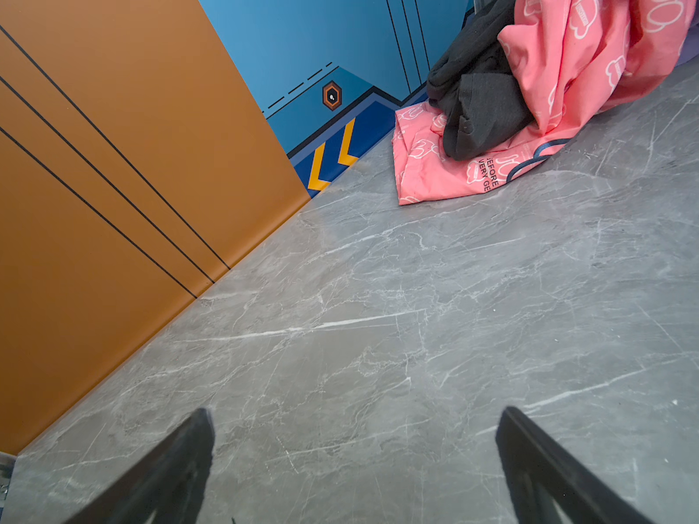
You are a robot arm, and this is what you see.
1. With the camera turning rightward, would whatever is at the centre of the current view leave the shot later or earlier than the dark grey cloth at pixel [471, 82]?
Earlier.
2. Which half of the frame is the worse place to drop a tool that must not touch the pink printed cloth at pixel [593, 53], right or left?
Right.
